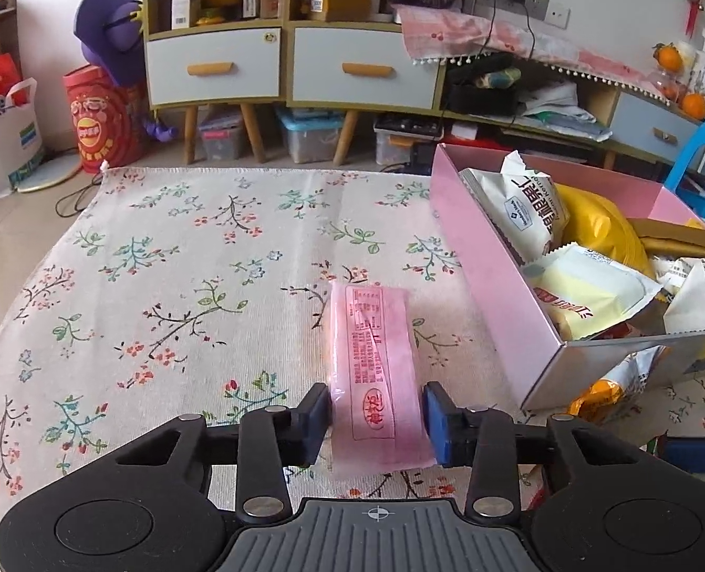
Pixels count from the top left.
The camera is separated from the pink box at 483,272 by one hundred ninety-eight millimetres.
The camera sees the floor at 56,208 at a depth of eight hundred seventy-six millimetres.
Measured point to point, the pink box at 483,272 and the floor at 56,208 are one thousand one hundred sixty-six millimetres apart.
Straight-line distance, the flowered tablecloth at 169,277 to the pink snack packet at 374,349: one hundred forty-two millimetres.
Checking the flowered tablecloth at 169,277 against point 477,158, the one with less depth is the flowered tablecloth at 169,277.
